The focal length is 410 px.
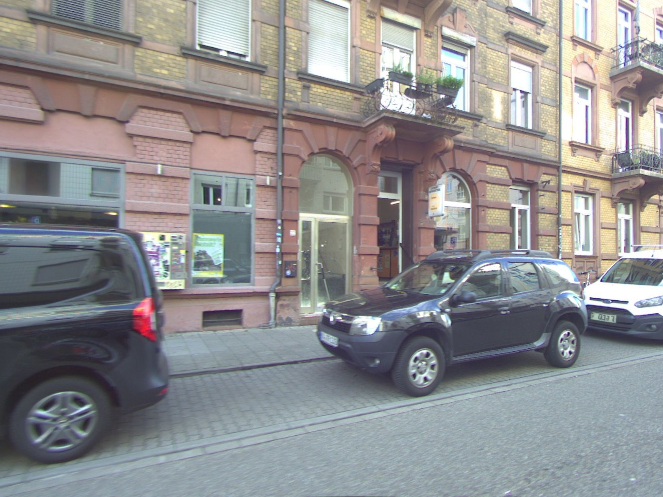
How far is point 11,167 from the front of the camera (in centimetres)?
1158

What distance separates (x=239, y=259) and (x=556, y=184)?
1043 cm

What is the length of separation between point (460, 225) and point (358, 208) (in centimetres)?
383

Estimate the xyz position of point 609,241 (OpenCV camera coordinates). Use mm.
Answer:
(10051, -252, 14176)

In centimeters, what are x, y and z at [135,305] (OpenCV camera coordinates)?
(-166, 47, 357)

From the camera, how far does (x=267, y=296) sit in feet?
28.4

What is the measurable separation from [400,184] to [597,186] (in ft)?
26.5

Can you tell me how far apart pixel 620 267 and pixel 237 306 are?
305 inches

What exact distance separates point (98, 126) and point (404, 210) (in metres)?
7.07

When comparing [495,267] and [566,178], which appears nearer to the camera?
[495,267]

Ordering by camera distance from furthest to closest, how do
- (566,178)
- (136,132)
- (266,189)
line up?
1. (566,178)
2. (266,189)
3. (136,132)

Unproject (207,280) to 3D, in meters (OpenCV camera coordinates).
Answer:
(-2.47, 0.62, 8.33)

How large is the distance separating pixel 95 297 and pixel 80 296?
12 centimetres

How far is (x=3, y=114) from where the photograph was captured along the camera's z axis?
7.11m

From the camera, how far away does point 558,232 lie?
13006mm

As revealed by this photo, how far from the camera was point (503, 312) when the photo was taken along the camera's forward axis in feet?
18.4

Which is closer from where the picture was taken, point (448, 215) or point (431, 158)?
point (431, 158)

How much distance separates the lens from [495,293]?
542 centimetres

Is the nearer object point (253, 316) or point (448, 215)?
point (253, 316)

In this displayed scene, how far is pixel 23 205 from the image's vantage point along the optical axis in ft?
38.3

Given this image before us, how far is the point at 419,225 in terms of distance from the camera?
10483 mm

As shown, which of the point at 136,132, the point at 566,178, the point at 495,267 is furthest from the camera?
the point at 566,178

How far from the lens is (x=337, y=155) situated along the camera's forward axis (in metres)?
9.88
